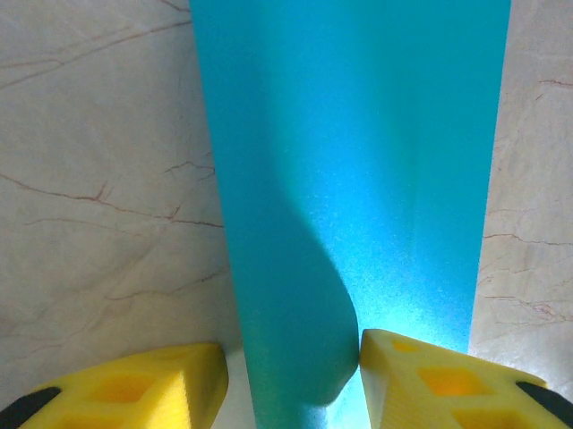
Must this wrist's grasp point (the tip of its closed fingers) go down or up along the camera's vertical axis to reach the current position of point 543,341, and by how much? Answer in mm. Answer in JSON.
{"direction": "down", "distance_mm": 20}

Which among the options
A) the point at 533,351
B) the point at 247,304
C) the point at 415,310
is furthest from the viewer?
the point at 533,351

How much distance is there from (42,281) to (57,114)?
33 millimetres

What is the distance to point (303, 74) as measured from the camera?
0.076 metres

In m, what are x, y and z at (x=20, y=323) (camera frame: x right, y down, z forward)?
(-0.052, 0.022, 0.070)

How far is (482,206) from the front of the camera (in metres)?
0.110

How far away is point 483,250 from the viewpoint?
0.119 metres

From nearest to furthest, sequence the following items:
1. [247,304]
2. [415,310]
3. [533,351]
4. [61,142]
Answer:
[61,142] < [247,304] < [415,310] < [533,351]

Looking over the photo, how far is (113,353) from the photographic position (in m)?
0.079

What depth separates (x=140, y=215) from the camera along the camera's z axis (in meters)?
0.073

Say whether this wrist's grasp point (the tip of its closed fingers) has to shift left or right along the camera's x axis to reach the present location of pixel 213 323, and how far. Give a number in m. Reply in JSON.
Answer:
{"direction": "left", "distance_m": 0.018}

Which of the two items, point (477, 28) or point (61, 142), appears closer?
point (61, 142)

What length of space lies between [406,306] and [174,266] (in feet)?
0.233

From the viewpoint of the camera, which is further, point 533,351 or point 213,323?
point 533,351

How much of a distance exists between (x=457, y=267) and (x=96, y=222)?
10.5 cm

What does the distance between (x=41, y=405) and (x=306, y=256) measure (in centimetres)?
5.9

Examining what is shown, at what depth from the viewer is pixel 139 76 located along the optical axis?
0.065 metres

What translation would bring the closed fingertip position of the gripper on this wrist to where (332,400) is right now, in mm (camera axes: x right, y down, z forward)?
(14, 19, 10)

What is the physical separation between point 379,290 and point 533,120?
0.073 meters

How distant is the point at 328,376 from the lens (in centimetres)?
10.0

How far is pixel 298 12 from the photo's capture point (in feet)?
0.235

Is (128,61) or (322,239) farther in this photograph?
(322,239)

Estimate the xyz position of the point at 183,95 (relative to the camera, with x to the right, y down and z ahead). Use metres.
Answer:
(-0.019, -0.024, 0.069)

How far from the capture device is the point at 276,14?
0.230 feet

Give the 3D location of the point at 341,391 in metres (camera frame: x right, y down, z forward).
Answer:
(0.018, 0.052, 0.104)

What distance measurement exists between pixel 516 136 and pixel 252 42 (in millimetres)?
89

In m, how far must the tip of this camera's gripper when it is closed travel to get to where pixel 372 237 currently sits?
0.038
